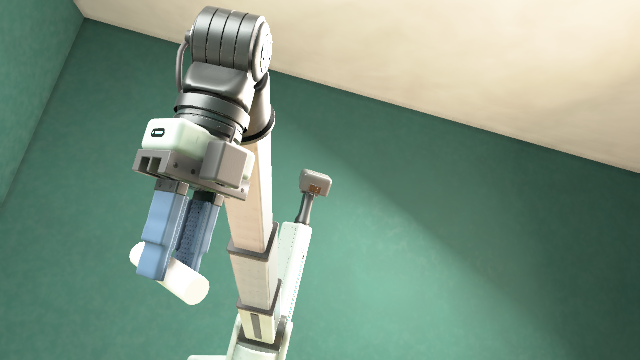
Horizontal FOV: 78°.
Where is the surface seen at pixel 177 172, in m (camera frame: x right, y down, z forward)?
(-0.117, -0.006, 0.327)

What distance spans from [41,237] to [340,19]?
233.3cm

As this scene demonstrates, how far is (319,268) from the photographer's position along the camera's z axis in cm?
278.4

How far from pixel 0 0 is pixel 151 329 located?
207.3 cm

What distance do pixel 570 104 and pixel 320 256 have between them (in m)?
1.94

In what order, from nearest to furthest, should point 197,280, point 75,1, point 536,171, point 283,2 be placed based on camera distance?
1. point 197,280
2. point 283,2
3. point 75,1
4. point 536,171

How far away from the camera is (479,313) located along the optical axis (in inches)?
113.18

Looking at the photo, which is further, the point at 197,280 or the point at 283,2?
the point at 283,2

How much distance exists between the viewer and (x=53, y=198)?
2640mm

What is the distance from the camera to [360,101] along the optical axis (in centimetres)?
311.1

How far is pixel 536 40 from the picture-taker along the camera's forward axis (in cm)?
210.9

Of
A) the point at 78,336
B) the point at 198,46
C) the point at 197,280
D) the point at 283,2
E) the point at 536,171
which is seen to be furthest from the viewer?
the point at 536,171

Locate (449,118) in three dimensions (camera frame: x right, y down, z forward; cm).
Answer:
(102.8, -48.8, 316.6)

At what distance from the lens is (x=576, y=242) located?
3.11 metres

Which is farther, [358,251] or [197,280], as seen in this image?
[358,251]

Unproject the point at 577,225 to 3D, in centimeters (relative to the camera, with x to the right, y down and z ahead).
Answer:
(202.7, 35.8, 314.1)

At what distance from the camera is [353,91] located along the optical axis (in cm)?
310.0

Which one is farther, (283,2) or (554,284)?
(554,284)

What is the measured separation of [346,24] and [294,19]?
12.65 inches

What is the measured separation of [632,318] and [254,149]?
370.8cm

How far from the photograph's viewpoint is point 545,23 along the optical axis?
1.98 metres

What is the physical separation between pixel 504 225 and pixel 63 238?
3114 mm

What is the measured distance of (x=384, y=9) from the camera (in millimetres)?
2146
